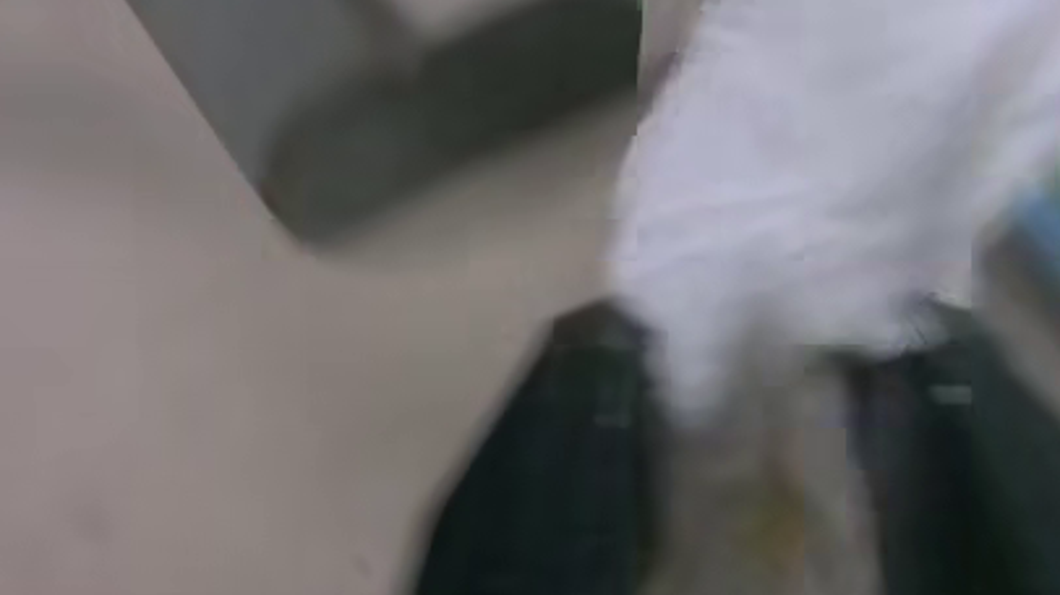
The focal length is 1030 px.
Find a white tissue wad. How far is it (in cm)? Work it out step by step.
Pixel: (894, 61)
Opposite edges: (620, 178), (930, 320)
Size in pixels = sqrt((930 - 620)^2 + (320 - 178)^2) = 341 px
Physical size: about 3.2 cm
Distance from the camera = focal length * physical size / size in pixels = 1030 * 3.2 / 341 = 9.7 cm
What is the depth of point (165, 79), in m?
0.148
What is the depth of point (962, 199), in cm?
9.4
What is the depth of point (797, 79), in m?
0.095
